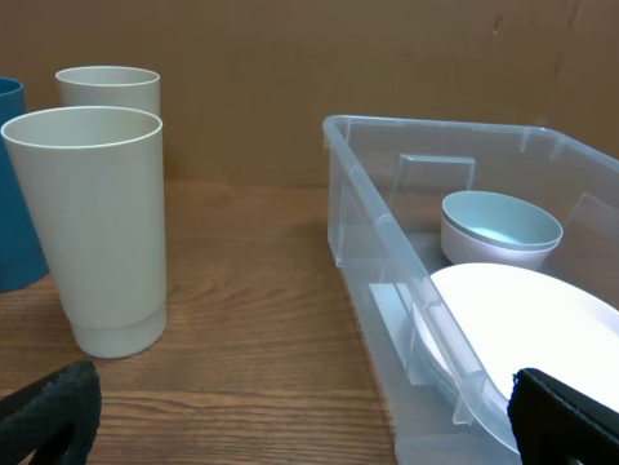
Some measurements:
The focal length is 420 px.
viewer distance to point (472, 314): 356 mm.
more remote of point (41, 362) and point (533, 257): Point (533, 257).
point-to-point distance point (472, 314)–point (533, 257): 91 mm.
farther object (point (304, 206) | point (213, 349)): Point (304, 206).
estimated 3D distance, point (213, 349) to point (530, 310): 270 mm.
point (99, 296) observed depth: 276 mm.
